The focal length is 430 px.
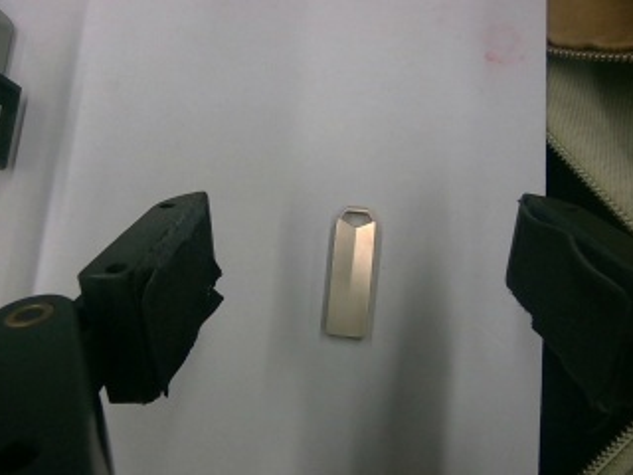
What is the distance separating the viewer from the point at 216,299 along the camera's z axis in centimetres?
13.0

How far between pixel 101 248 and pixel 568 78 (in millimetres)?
202

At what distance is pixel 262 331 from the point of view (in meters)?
0.129

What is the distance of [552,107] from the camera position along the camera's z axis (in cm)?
18.2

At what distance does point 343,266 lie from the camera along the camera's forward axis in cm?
12.9

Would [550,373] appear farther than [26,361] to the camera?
Yes

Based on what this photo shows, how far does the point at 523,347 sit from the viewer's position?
125 mm

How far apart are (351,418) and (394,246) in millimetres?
52

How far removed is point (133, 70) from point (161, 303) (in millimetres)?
97

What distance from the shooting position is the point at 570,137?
0.176m

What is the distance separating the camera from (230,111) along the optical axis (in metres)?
0.139

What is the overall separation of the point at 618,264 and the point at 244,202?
0.099 m

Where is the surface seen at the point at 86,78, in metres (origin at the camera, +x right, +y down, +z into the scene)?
(-0.075, -0.052, 0.142)

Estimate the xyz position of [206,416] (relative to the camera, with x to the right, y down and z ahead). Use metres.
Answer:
(-0.032, 0.052, 0.126)

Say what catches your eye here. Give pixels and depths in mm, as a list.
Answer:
- USB stick [353, 274]: 129 mm
- desk [309, 119]: 137 mm

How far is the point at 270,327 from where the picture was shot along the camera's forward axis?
0.422 ft

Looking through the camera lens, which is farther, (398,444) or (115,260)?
(398,444)
